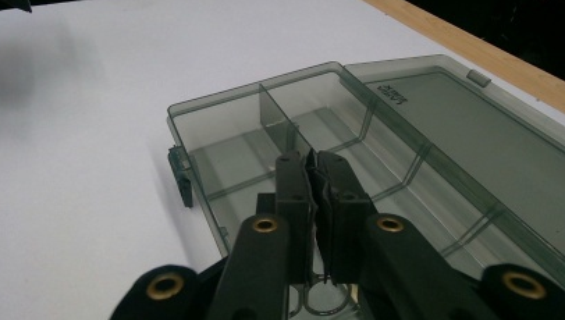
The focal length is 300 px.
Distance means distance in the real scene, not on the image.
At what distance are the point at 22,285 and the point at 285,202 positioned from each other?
0.167m

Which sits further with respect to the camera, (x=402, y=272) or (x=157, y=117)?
(x=157, y=117)

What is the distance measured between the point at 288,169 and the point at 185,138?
0.434 feet

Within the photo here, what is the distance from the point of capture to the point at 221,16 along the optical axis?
0.372 metres

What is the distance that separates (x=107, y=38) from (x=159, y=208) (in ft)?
0.793

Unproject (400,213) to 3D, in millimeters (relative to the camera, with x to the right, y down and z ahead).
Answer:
(74, 34, 190)

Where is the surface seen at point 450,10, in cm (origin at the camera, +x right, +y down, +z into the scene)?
(76.3, -68.1, 136.4)

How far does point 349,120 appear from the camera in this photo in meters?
0.241

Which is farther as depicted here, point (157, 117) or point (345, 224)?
point (157, 117)

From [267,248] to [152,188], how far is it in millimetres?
160

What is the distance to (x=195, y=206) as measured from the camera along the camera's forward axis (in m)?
0.191

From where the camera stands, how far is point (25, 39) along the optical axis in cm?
31.8

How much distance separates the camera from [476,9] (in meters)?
1.330

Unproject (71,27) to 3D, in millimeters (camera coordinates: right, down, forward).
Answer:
(-240, -151, 340)

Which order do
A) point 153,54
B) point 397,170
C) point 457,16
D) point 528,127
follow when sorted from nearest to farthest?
point 397,170
point 528,127
point 153,54
point 457,16

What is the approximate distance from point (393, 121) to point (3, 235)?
24.6 centimetres

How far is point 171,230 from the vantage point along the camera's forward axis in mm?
180

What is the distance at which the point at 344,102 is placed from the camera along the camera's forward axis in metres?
0.241

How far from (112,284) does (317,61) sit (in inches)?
10.16

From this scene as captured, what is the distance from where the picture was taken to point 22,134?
22.8cm

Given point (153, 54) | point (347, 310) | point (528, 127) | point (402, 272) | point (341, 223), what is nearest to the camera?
point (402, 272)

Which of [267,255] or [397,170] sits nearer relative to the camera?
[267,255]

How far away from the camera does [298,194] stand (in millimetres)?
81
